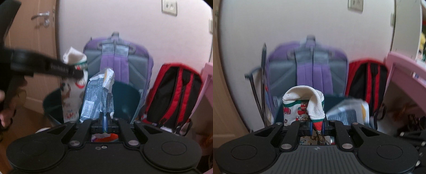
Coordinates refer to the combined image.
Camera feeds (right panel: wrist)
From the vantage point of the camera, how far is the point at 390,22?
16.45 inches

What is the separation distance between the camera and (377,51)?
512mm

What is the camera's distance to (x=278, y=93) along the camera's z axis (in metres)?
0.347

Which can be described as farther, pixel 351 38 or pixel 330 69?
pixel 351 38

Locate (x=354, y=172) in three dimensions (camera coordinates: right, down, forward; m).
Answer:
(0.017, 0.041, 0.035)

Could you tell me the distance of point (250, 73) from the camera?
39.3 centimetres

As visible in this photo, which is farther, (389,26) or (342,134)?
(389,26)

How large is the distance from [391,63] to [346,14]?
14.18 inches

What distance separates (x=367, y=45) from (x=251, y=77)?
60.0 centimetres

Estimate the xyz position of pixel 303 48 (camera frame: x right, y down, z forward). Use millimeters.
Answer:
(-47, -115, 296)

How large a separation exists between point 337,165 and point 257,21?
1.783ft

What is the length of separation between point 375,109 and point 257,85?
68.2 cm

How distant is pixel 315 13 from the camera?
382mm

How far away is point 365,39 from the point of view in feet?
1.536

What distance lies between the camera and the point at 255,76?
18.35 inches

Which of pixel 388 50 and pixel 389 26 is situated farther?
pixel 388 50

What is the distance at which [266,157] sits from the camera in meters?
0.042

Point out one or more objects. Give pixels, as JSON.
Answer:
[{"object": "patterned sock", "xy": [303, 104]}]
